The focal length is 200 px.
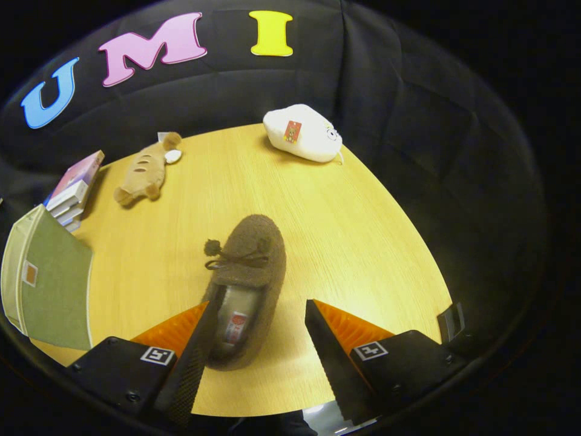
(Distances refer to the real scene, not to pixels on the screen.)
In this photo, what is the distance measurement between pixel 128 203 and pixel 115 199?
36 millimetres

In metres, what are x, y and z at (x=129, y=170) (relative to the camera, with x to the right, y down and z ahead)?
(-0.368, -0.136, 0.340)

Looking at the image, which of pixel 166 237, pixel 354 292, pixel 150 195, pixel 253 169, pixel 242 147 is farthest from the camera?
pixel 242 147

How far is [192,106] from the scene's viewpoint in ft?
1.746

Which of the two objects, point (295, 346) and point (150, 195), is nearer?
point (295, 346)

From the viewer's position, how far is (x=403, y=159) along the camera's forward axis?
2.367 ft

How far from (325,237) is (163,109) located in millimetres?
694

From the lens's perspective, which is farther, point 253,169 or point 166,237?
point 253,169

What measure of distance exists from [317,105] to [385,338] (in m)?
0.952

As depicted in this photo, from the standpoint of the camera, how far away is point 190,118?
0.568 m

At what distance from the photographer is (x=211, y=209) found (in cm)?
35.3

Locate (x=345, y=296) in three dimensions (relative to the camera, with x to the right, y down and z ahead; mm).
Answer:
(83, 127, 259)

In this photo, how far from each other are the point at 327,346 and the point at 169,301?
0.840 ft

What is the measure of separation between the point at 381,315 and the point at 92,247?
1.895 feet

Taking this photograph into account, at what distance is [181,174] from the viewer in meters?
0.424

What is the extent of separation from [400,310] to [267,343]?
20.6 cm

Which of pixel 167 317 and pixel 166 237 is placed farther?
pixel 166 237

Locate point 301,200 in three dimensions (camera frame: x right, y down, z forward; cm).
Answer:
(2.2, -3.8, 37.6)

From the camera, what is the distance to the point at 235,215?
0.347m

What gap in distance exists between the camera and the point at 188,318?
10.4 centimetres

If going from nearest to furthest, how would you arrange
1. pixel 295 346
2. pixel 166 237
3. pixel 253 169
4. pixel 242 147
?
pixel 295 346 < pixel 166 237 < pixel 253 169 < pixel 242 147

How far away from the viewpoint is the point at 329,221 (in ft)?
1.132

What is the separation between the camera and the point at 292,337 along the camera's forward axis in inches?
8.57
